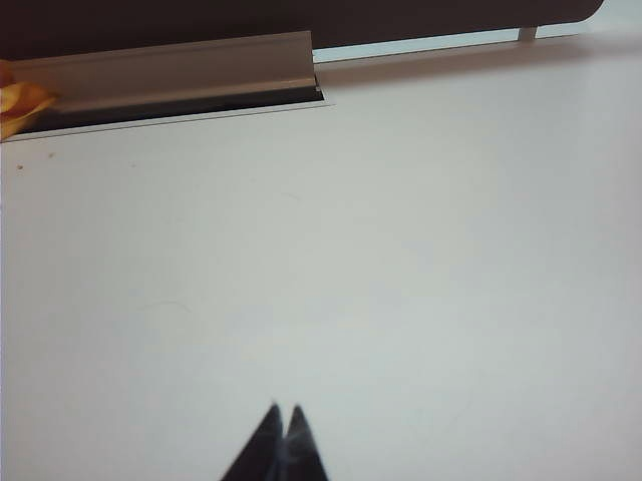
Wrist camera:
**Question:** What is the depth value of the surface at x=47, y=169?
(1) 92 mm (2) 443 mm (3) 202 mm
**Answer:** (2)

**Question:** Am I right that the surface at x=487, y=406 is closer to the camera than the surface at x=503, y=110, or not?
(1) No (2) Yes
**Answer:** (2)

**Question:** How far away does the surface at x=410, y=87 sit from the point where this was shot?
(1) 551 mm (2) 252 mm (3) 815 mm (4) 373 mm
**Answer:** (1)

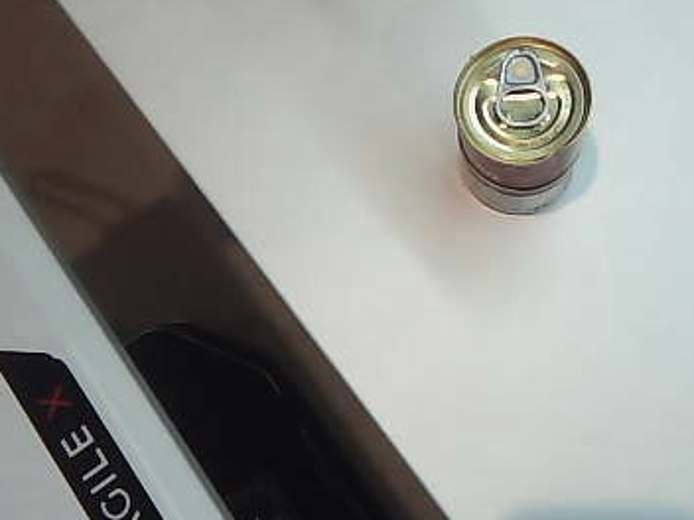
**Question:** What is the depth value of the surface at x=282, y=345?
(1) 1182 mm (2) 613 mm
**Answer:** (1)

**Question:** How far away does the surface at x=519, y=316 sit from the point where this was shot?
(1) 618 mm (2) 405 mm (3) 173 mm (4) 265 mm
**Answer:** (2)

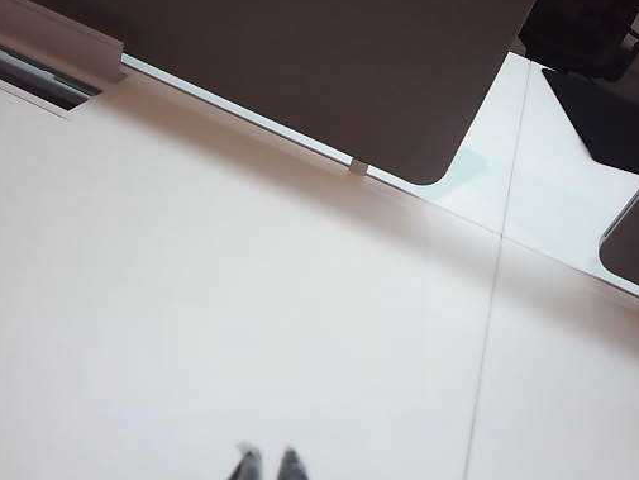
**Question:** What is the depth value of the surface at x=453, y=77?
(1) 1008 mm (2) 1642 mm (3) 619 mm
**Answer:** (3)

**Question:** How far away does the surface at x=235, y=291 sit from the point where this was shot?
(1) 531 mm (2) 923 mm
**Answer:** (1)

